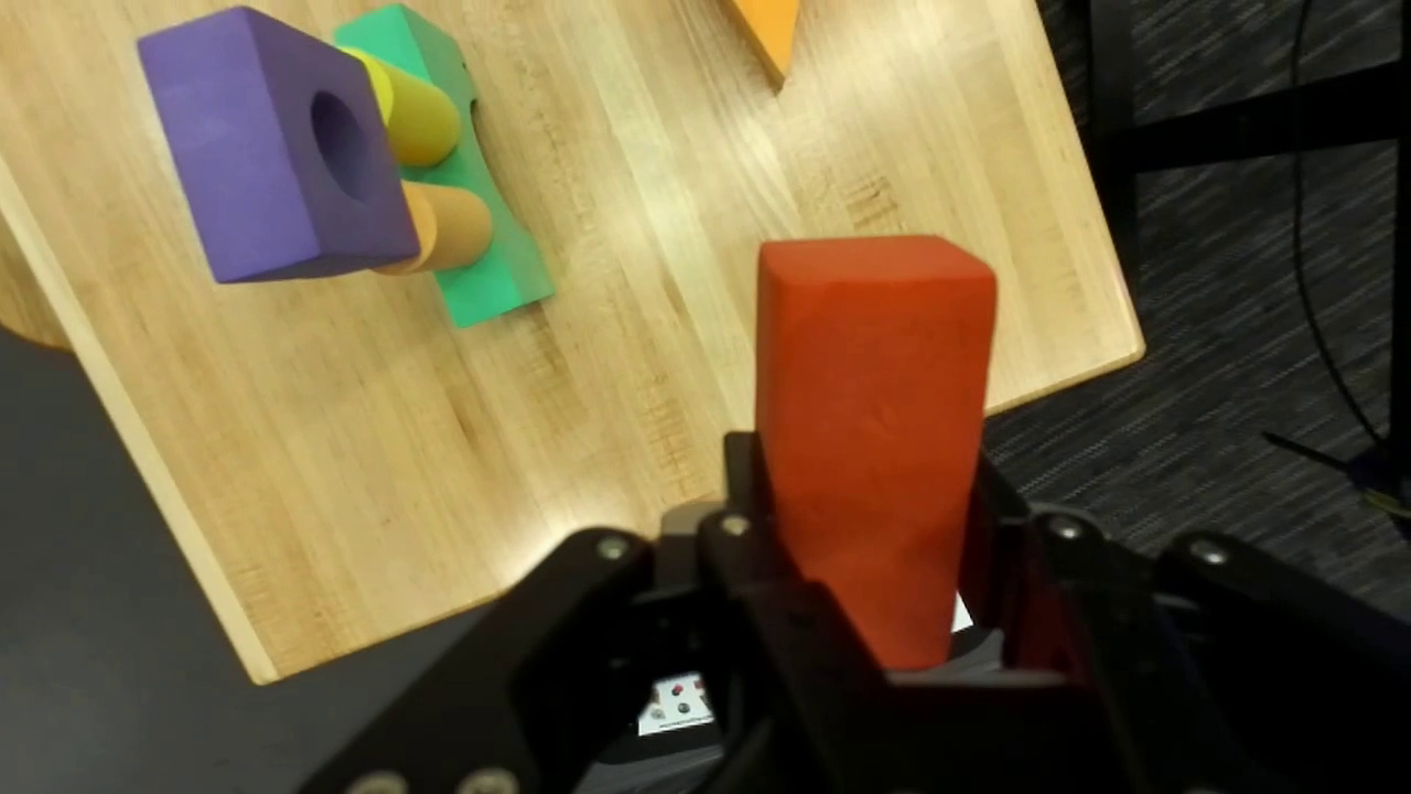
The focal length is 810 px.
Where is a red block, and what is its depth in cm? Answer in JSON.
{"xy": [875, 420], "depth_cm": 13.6}
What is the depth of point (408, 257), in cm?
31.3
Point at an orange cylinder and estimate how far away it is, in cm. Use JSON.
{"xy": [445, 227], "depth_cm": 33.2}
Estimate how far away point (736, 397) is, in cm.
48.3
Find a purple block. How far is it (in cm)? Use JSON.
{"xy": [237, 153], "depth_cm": 24.3}
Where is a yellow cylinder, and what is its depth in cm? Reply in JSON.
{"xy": [417, 116], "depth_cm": 33.9}
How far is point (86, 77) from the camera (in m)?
0.47
